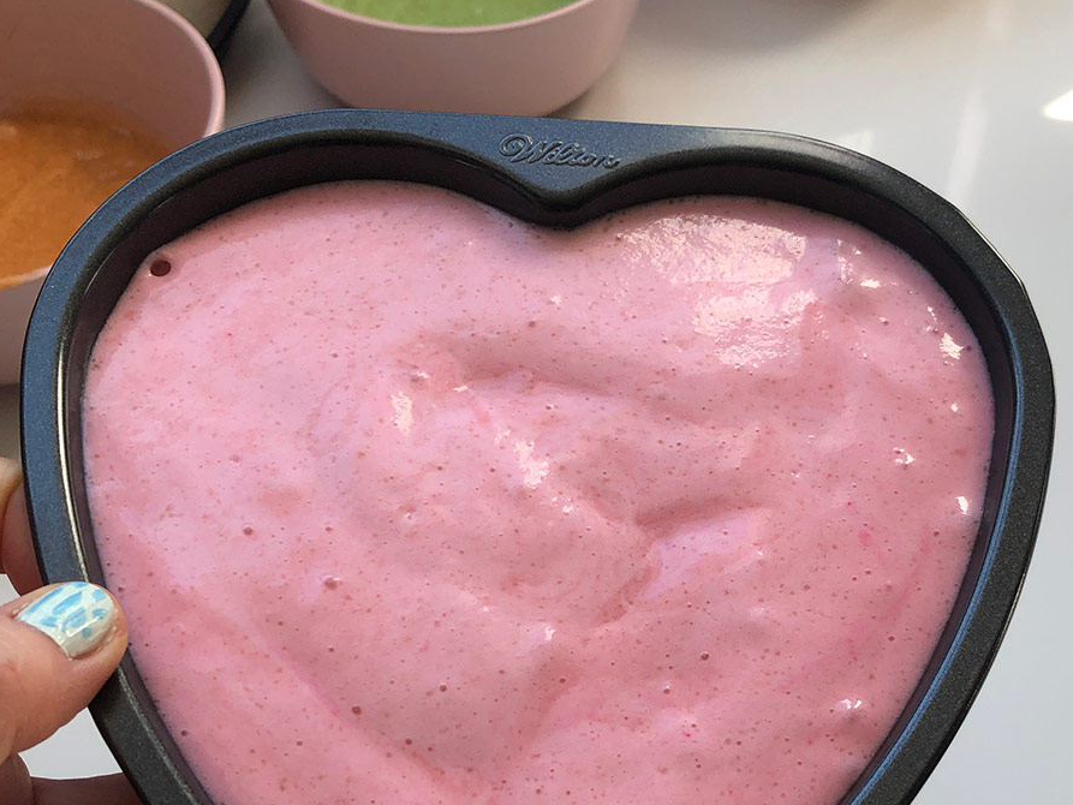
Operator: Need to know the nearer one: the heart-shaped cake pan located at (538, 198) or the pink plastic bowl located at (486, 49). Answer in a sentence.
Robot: It looks like the heart-shaped cake pan is nearer.
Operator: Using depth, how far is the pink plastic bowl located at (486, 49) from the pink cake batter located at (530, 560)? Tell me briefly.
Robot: Somewhere around 15.9 centimeters.
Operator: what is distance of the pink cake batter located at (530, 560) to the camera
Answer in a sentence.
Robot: The camera is 35.4 centimeters from the pink cake batter located at (530, 560).
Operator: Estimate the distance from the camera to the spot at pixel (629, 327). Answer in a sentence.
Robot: The depth is 37.6 centimeters.
